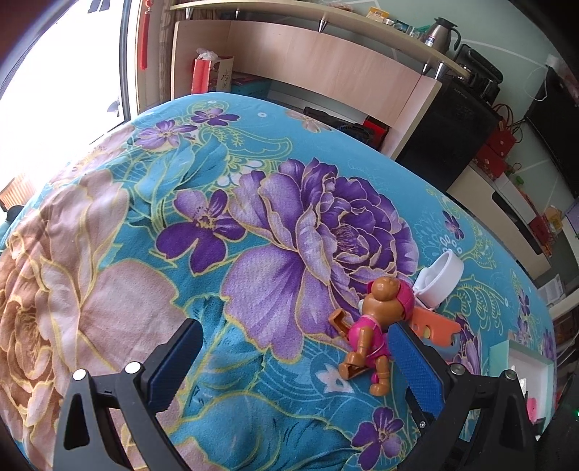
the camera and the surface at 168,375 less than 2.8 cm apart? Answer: No
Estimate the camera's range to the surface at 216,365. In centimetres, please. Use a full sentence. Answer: The surface at 216,365 sits 11.4 cm from the camera.
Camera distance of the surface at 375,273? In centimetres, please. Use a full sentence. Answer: The surface at 375,273 sits 18.5 cm from the camera.
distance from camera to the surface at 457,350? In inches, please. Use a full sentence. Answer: From the lens, the surface at 457,350 is about 5.7 in away.
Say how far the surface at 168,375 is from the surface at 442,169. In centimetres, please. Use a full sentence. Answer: A string stretched from the surface at 168,375 to the surface at 442,169 would measure 134.1 cm.
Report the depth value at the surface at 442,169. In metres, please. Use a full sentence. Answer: In camera coordinates, the surface at 442,169 has a depth of 0.955 m.
